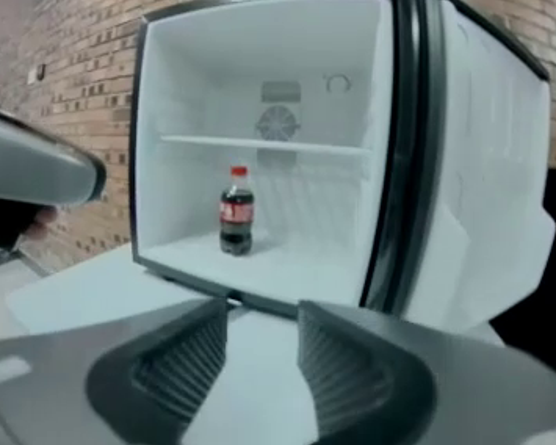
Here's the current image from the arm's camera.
ok so the point at 83,223 and the point at 356,104, which one is further away from the camera in this shot -> The point at 83,223, I'd say.
Find the depth of the point at 66,126. Report lengths in centimetres. No need to be exact. -> Roughly 88 cm from the viewpoint.
Find the difference in distance from the camera, the point at 458,36 versus the point at 376,328. Report lengths in centimetres. No need to be exact. -> 9 cm more distance.
How far is it from the point at 376,328 over to the point at 83,223? Report lengths in centimetres. No need to be exact. -> Estimated: 138 cm.
Compute the depth of the point at 215,55 in camera coordinates. Report lengths in centimetres. No need to be exact. -> Approximately 40 cm.
Where along the depth axis is the point at 72,47, counting from the camera? Report lengths in centimetres. No need to be exact. -> About 75 cm.
Not the pixel distance, the real one: how far is the point at 215,55 from the point at 458,36? Report lengths in centimetres. No need to be exact. -> 42 cm
